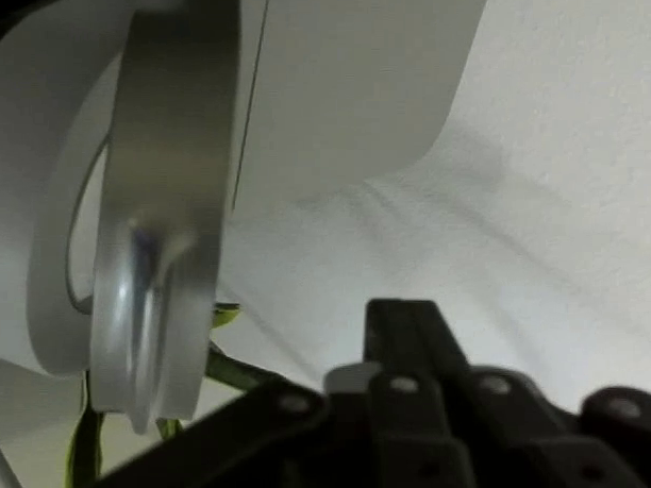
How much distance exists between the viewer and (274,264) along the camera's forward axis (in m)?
0.871

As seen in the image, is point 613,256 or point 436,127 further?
point 613,256

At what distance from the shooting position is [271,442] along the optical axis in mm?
109

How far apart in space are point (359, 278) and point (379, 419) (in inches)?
26.07

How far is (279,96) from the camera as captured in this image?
302 mm

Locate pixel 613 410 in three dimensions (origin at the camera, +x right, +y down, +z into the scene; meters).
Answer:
(0.044, 0.026, 0.122)

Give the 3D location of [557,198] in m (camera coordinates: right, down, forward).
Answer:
(0.174, -0.034, 0.604)

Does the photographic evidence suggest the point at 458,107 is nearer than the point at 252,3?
No

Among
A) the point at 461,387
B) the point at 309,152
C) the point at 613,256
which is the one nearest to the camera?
the point at 461,387

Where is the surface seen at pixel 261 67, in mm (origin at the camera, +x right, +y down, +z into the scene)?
(-24, -65, 286)

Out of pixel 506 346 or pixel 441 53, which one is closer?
pixel 441 53

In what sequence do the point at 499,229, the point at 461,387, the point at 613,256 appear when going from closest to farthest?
1. the point at 461,387
2. the point at 613,256
3. the point at 499,229

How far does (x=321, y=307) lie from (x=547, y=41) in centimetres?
36.4

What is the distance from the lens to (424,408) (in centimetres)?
11.9

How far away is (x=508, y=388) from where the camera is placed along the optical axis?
129 millimetres

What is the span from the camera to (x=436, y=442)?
10.4cm

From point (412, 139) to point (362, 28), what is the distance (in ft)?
0.283

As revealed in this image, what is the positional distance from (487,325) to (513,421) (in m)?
0.573

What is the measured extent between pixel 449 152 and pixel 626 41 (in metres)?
0.167

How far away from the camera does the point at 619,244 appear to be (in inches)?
22.68

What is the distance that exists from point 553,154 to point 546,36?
0.086m

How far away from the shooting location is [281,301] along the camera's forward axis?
0.875m

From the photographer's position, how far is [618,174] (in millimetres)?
565
